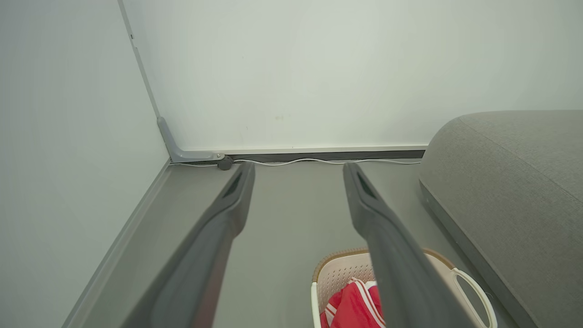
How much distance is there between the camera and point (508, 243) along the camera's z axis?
0.415 meters

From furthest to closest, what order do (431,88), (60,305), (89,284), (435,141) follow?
(431,88) → (435,141) → (89,284) → (60,305)

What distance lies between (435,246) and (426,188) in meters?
0.165

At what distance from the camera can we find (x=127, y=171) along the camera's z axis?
590mm

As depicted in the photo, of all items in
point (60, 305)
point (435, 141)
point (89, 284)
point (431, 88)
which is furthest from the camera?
point (431, 88)

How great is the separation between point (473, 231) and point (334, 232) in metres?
0.335

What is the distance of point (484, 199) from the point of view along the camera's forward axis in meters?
0.469

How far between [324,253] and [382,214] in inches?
22.72

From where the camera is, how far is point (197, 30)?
0.630 m

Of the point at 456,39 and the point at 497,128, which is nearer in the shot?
the point at 497,128

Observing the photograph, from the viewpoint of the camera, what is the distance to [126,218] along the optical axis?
1.912 feet

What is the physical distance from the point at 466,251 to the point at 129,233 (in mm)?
889

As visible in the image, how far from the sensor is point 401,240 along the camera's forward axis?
2.56 inches

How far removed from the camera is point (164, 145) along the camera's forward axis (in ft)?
2.575

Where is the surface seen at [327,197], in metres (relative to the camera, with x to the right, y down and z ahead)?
(0.125, 0.140, 0.761)

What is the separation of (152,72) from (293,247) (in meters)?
0.681

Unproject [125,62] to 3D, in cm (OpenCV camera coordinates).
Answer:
(-44.9, -25.7, 58.1)

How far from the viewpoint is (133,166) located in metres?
0.615

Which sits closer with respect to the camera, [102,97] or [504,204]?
[504,204]

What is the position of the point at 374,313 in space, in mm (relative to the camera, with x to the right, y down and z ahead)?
(154, 289, 402)

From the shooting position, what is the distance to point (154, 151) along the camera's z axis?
2.371 ft

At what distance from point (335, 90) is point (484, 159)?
0.465 meters

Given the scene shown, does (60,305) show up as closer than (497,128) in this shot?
Yes
